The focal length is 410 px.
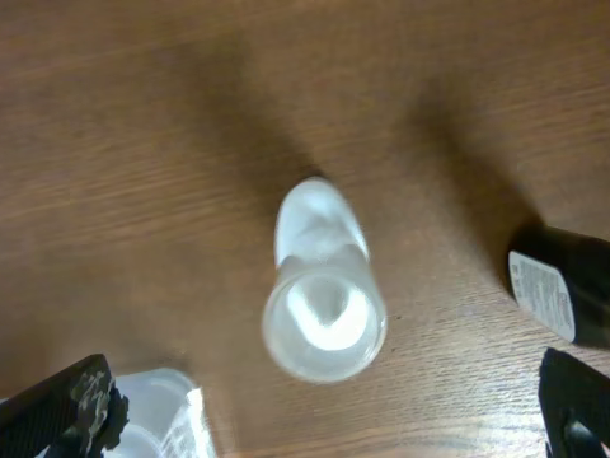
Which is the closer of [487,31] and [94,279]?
[487,31]

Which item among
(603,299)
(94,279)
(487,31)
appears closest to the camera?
(603,299)

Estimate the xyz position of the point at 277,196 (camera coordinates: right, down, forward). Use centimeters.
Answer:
(-1.6, -1.9, 23.7)

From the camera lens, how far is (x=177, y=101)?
231 millimetres

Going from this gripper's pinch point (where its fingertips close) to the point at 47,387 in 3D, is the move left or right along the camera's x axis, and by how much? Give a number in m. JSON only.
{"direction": "left", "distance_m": 0.049}

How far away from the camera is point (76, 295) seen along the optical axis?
248 mm

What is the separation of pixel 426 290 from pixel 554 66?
0.470 feet

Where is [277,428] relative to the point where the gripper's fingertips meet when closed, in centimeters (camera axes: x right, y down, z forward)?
(-1.8, 9.0, 16.2)

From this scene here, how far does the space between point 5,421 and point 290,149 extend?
7.38 inches

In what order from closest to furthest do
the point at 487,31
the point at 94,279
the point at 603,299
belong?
the point at 603,299 → the point at 487,31 → the point at 94,279

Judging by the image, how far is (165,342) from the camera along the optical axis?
0.823 ft

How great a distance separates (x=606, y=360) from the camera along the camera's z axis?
24.5 centimetres

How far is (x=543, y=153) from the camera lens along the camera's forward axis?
0.753 feet

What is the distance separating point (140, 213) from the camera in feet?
0.787

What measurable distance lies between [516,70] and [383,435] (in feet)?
0.751

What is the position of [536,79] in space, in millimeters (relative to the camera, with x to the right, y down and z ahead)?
(128, -83, 224)

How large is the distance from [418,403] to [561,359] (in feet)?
0.608

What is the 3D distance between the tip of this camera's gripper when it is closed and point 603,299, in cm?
13.4

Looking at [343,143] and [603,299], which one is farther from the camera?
[343,143]

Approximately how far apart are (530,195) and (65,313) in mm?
283

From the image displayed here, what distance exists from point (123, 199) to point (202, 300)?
7.5 cm

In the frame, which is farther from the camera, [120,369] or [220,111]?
[120,369]

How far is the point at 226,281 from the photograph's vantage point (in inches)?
9.62

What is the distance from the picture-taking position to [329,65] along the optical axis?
0.741 ft

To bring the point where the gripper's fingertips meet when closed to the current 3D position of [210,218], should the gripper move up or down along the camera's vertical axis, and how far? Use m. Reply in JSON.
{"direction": "up", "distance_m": 0.041}

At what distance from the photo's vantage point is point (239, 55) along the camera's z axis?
226 millimetres

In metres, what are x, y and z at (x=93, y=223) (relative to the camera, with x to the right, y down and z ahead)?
(-0.124, -0.003, 0.241)
